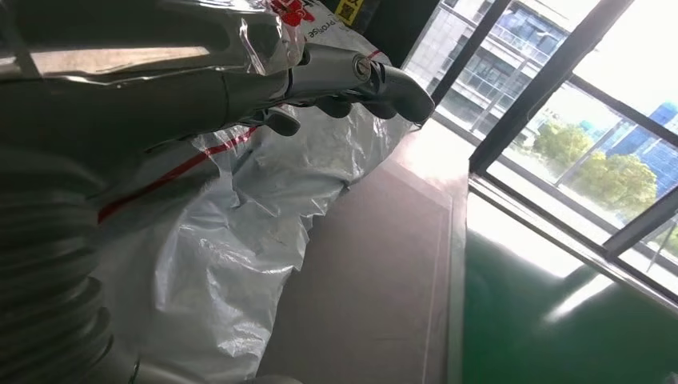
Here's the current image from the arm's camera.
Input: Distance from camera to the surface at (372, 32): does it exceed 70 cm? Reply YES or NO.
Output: NO
